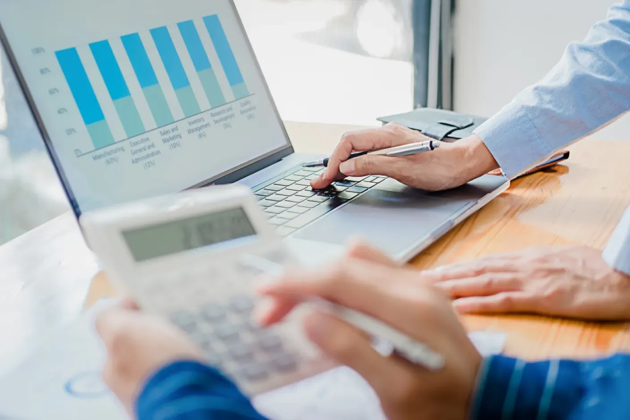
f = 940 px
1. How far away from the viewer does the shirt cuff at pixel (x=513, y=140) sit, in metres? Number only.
0.976
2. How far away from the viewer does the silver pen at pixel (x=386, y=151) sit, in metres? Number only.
0.932
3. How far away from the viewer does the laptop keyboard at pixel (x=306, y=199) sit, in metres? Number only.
0.911
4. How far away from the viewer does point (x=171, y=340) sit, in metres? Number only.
0.592
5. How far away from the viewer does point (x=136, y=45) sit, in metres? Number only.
0.905
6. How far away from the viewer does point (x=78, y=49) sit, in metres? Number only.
0.857
